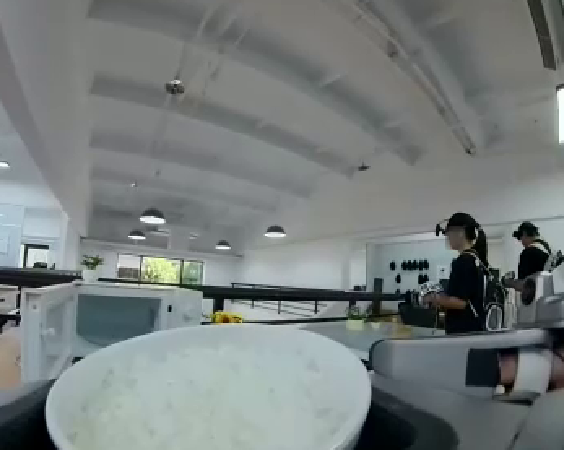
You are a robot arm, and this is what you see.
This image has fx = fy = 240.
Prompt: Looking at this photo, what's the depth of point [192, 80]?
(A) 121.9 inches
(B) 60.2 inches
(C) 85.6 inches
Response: A

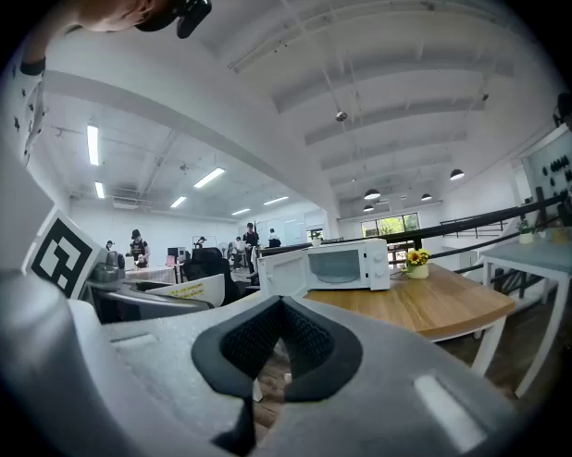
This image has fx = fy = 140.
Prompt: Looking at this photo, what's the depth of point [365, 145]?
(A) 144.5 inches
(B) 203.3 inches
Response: A

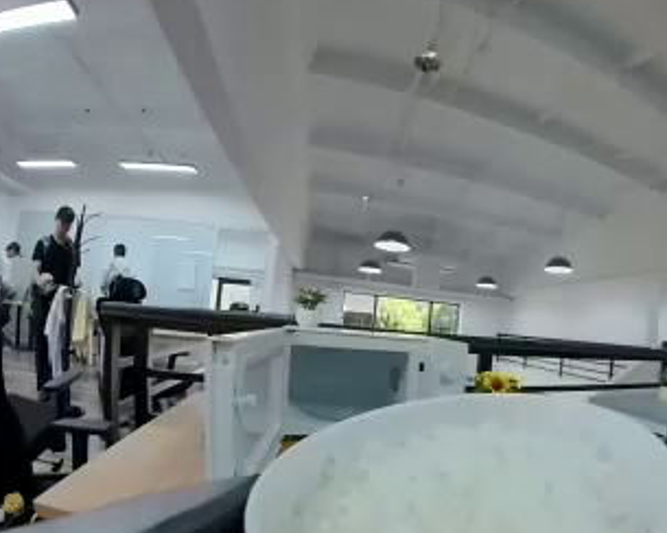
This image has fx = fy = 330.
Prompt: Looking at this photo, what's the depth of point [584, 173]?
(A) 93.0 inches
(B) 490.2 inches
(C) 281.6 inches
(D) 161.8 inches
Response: D

